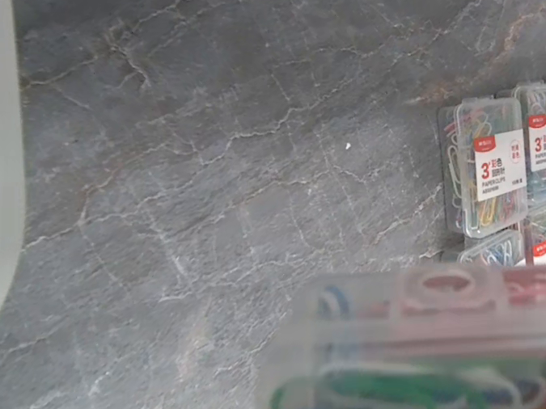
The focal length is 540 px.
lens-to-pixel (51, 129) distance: 20 cm.
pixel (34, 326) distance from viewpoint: 21 cm.
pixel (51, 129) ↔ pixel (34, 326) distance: 6 cm.
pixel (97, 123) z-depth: 21 cm.
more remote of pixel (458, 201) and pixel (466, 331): Pixel (458, 201).
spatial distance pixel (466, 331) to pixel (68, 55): 17 cm.
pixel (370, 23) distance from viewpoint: 26 cm.
